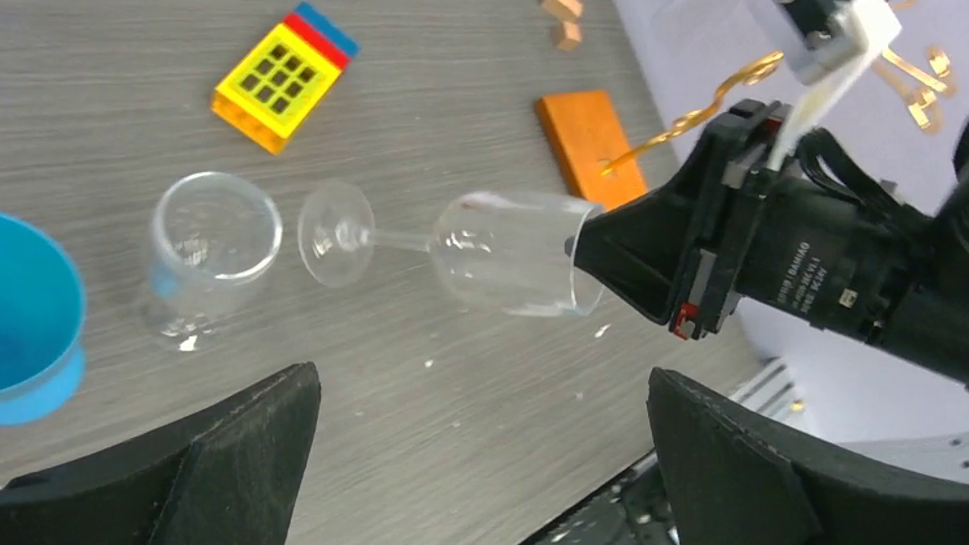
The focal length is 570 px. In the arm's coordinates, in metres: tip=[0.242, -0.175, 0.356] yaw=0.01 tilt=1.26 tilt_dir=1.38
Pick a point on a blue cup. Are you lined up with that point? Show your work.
Blue cup: pixel (9, 278)
Spot straight below the gripper: (249, 456)
Offset right in the picture ≈ -0.146 m
Offset up in the picture ≈ 0.077 m
Picture right, in the arm's axes = (cos(yaw), sin(yaw)) = (cos(0.01), sin(0.01)) = (1.000, 0.010)
Picture up, in the arm's axes = (-sin(yaw), cos(yaw)) = (-0.010, 1.000)
Move = offset right · picture right + offset up · picture up = -0.146 · (1.000, 0.010) + 0.077 · (-0.010, 1.000) = (-0.147, 0.076) m
Target = tip + move = (0.242, -0.175) + (-0.147, 0.076) = (0.095, -0.099) m
Distance to move = √((-0.147)² + 0.076²) = 0.165 m
Lined up (within 0.02 m)? 0.165 ≥ 0.02, so no
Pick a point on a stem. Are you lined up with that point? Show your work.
Stem: pixel (386, 239)
Spot straight below the gripper: (249, 456)
Offset right in the picture ≈ 0.096 m
Offset up in the picture ≈ 0.204 m
Picture right, in the arm's axes = (cos(yaw), sin(yaw)) = (cos(0.01), sin(0.01)) = (1.000, 0.010)
Picture up, in the arm's axes = (-sin(yaw), cos(yaw)) = (-0.010, 1.000)
Move = offset right · picture right + offset up · picture up = 0.096 · (1.000, 0.010) + 0.204 · (-0.010, 1.000) = (0.094, 0.205) m
Target = tip + move = (0.242, -0.175) + (0.094, 0.205) = (0.336, 0.030) m
Distance to move = √(0.094² + 0.205²) = 0.226 m
Lined up (within 0.02 m)? 0.226 ≥ 0.02, so no
